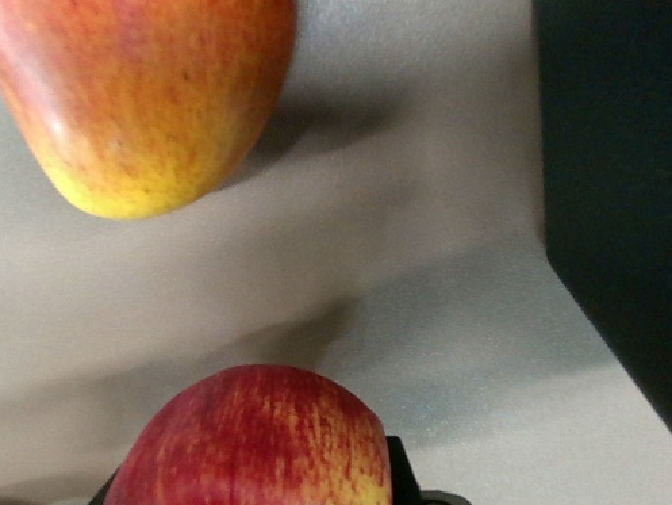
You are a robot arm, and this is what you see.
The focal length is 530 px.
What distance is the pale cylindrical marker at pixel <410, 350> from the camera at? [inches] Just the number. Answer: not in the image
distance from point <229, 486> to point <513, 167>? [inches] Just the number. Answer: 4.3
